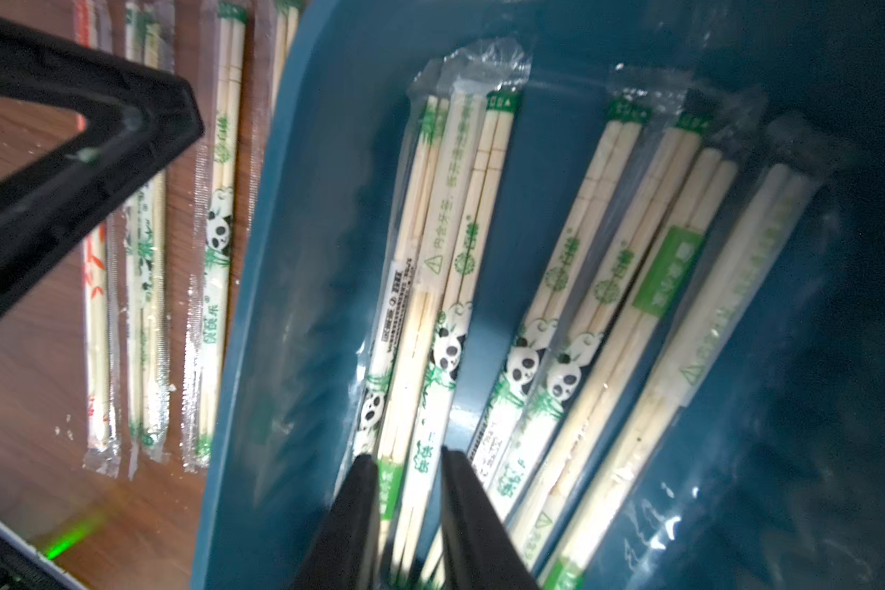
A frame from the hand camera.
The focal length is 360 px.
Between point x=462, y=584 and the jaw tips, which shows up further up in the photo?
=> The jaw tips are further up in the photo.
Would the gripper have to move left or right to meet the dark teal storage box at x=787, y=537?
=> Confirmed: right.
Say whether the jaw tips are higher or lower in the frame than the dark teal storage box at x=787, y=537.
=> In the frame, the jaw tips appear higher than the dark teal storage box at x=787, y=537.
